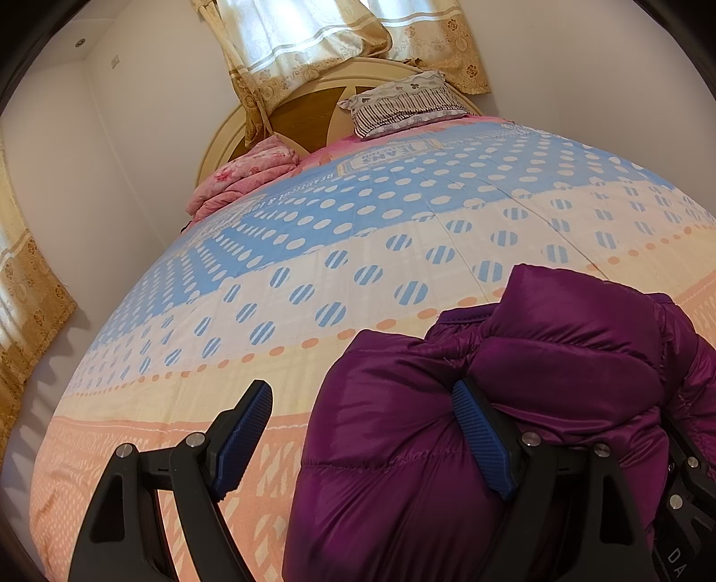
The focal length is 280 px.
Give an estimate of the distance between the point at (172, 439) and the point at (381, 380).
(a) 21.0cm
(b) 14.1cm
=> (a)
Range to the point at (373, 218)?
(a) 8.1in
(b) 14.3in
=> (b)
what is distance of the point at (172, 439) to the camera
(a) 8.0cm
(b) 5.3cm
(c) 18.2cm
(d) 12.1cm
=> (c)
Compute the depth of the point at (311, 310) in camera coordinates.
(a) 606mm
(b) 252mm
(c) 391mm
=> (b)
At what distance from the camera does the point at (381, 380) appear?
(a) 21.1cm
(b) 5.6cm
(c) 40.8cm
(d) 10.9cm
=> (d)
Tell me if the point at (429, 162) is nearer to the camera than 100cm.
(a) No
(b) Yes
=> (b)
